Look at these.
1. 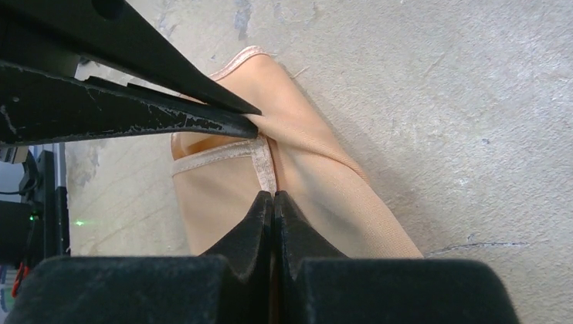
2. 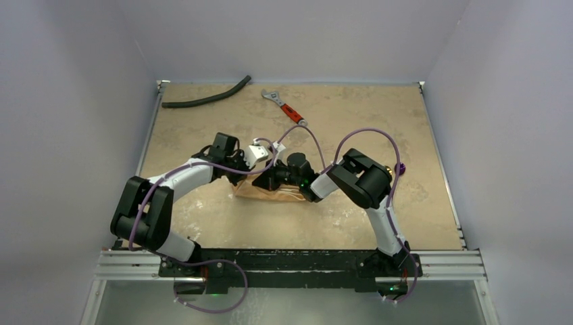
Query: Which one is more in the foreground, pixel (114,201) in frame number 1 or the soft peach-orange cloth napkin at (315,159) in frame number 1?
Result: the soft peach-orange cloth napkin at (315,159) in frame number 1
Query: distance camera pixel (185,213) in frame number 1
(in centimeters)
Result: 17.9 centimeters
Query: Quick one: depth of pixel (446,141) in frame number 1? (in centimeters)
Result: 11.9 centimeters
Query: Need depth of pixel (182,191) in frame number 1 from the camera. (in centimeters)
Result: 18.1 centimeters
